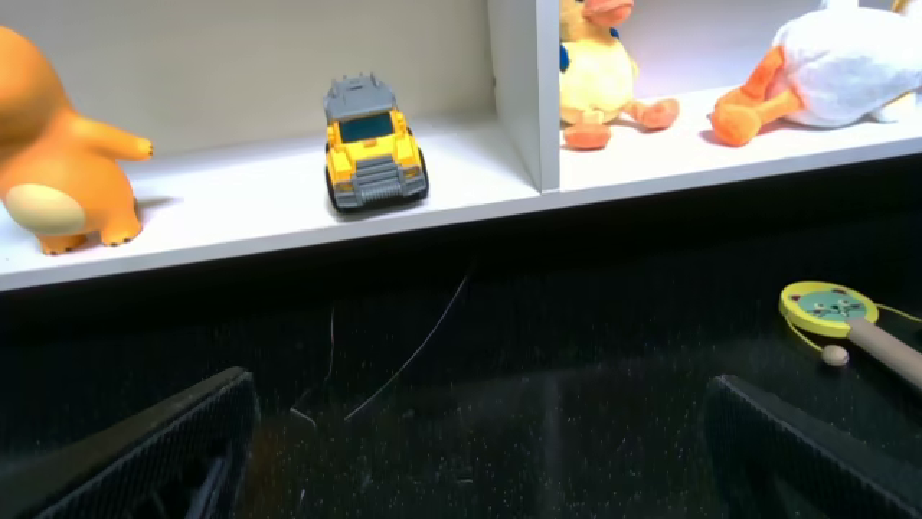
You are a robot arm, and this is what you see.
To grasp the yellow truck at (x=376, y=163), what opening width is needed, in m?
0.055 metres.
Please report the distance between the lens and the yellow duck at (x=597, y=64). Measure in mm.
339 millimetres.
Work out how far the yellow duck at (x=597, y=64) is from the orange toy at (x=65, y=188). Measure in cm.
35.9 centimetres.
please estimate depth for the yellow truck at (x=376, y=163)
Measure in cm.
28.4 centimetres.
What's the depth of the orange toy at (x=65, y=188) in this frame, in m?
0.279 metres.
